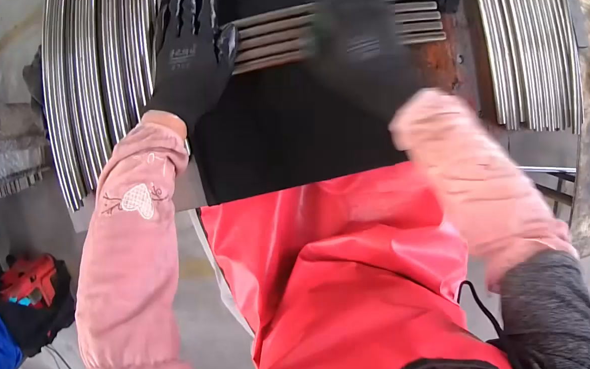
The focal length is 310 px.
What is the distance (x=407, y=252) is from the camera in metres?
0.416

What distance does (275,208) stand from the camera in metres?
0.492

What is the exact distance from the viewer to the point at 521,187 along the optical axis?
0.243m

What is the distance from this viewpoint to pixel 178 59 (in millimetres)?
323

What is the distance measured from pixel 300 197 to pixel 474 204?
304mm

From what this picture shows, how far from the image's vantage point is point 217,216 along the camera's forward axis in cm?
49.1

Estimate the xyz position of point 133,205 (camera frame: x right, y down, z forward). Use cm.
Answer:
(-14.6, 2.1, 24.9)

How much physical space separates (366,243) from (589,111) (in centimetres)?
46.3

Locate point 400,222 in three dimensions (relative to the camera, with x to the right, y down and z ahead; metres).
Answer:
(0.173, 0.066, 0.491)

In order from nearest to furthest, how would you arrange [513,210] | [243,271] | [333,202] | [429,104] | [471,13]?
1. [513,210]
2. [429,104]
3. [471,13]
4. [243,271]
5. [333,202]

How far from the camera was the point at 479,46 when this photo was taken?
341mm

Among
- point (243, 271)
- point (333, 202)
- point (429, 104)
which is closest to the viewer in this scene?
point (429, 104)

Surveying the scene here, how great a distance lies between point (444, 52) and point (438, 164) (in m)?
0.176

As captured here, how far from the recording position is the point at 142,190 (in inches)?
10.18

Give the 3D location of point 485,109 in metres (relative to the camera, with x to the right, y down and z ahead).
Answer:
(0.262, -0.103, 0.359)

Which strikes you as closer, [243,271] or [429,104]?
[429,104]

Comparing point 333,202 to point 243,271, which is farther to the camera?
point 333,202

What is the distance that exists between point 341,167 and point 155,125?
216 millimetres

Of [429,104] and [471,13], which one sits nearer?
[429,104]

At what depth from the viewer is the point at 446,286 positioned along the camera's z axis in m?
0.449

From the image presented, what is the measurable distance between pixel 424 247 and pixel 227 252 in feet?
0.977

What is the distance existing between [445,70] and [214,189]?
0.345 metres

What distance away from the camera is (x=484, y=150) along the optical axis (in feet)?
0.862
